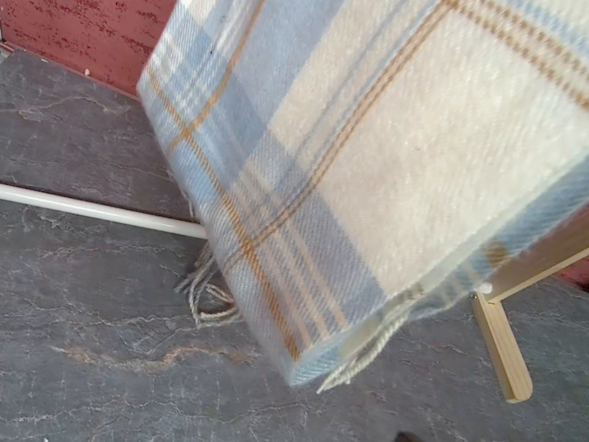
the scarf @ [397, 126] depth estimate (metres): 0.189
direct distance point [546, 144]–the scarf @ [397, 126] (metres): 0.049
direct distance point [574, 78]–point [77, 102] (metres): 0.453
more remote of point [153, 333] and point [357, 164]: point [153, 333]
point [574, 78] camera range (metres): 0.160
